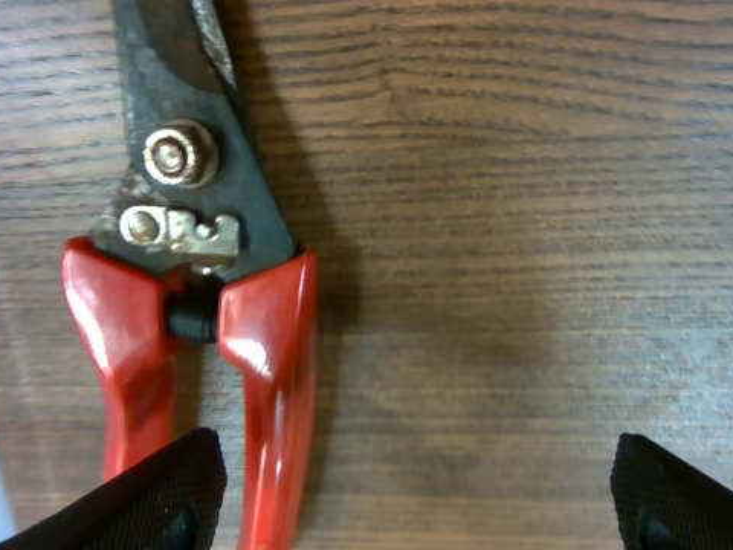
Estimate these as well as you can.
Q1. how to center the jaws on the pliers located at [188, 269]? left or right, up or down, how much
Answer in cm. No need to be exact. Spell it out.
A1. left: five centimetres, up: three centimetres

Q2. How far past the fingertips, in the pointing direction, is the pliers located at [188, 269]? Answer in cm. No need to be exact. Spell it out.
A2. two centimetres

